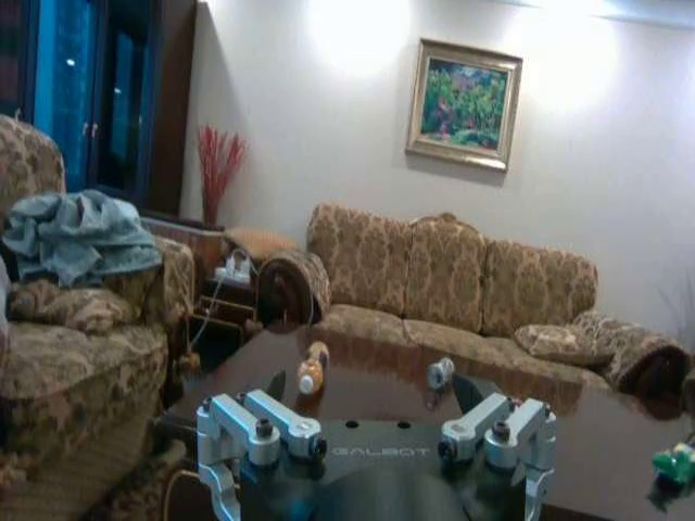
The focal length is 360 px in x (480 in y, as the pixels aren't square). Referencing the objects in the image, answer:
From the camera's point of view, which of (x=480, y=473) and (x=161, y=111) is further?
(x=161, y=111)

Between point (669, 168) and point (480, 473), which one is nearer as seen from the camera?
point (480, 473)

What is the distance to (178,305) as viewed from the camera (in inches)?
54.91

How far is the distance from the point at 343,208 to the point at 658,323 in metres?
2.483

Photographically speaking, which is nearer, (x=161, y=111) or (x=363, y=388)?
(x=363, y=388)

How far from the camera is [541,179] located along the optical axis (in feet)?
8.916

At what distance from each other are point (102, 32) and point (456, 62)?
2584mm

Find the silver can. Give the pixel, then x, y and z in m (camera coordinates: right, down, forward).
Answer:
[440,372], at (0.280, 0.266, 1.117)

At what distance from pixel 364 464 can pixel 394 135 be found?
9.213 feet

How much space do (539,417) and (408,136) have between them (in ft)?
9.085

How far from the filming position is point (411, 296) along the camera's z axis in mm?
2474

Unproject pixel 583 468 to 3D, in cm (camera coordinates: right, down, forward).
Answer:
(54.6, 36.7, 82.2)

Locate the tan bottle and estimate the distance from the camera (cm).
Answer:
(314, 368), 90.0 cm

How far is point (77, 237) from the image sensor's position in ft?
4.129

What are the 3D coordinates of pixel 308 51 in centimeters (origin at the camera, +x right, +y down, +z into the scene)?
(-34.3, -125.1, 280.3)

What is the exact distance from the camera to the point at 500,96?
269.5cm

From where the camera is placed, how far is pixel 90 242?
1.288 m

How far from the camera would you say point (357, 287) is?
2.476m

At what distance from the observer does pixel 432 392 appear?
108.9 centimetres
